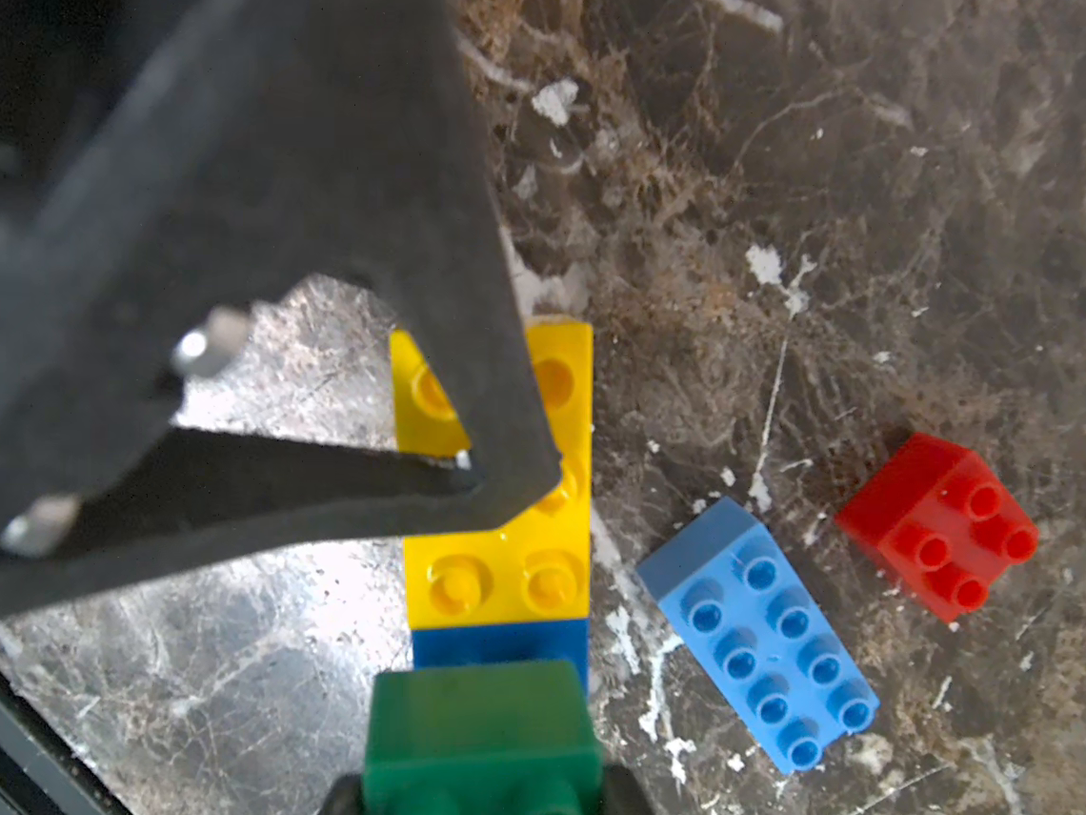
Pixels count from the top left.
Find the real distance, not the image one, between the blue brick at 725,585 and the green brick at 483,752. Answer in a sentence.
The Euclidean distance from the blue brick at 725,585 to the green brick at 483,752 measures 9.5 cm.

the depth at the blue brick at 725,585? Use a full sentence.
The distance from the camera to the blue brick at 725,585 comes out to 15.9 cm.

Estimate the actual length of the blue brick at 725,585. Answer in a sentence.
The longest side of the blue brick at 725,585 is approximately 6.7 cm.

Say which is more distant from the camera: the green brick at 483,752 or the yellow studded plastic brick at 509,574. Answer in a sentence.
Between the yellow studded plastic brick at 509,574 and the green brick at 483,752, the one that lies farther from the camera is the yellow studded plastic brick.

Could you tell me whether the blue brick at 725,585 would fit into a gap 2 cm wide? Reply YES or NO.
NO

